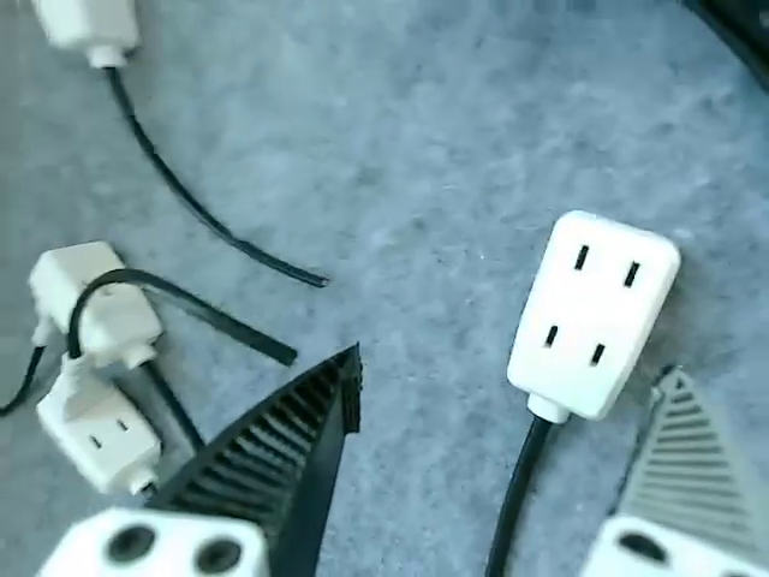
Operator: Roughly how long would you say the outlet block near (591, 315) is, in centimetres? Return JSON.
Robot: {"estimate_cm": 5.1}
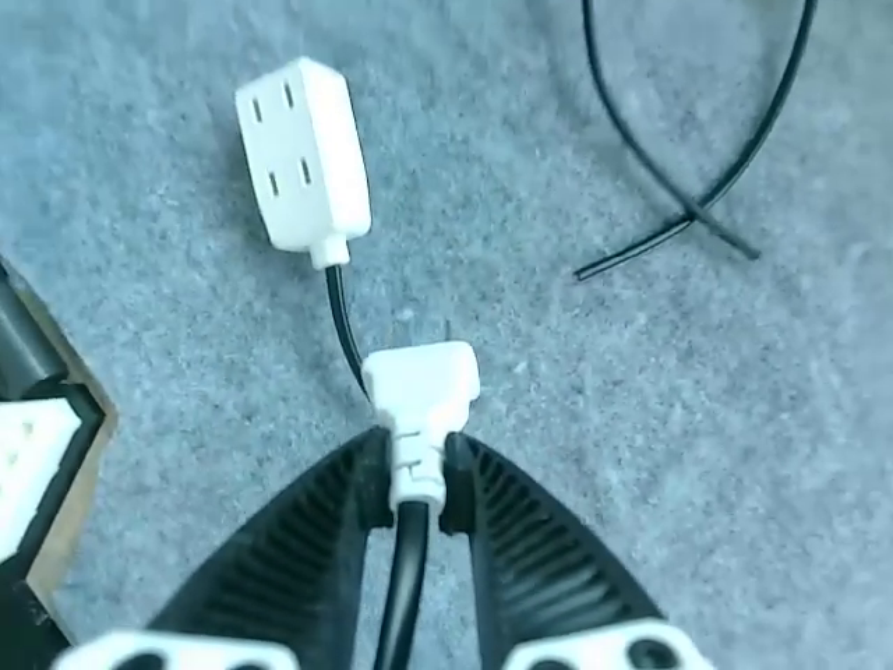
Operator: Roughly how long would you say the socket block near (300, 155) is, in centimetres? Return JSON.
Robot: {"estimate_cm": 5.9}
